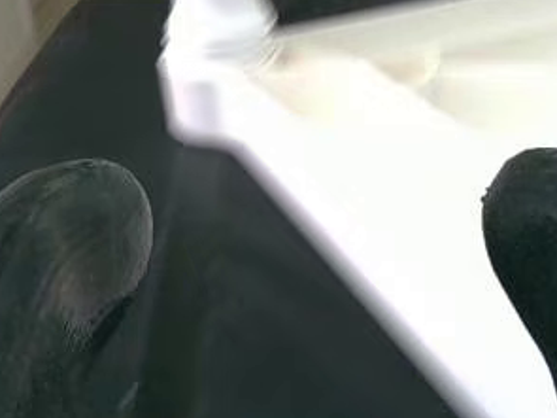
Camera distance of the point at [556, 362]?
~8.5cm
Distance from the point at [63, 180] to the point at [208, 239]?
~23.4cm
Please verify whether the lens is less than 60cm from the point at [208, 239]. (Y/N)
Y
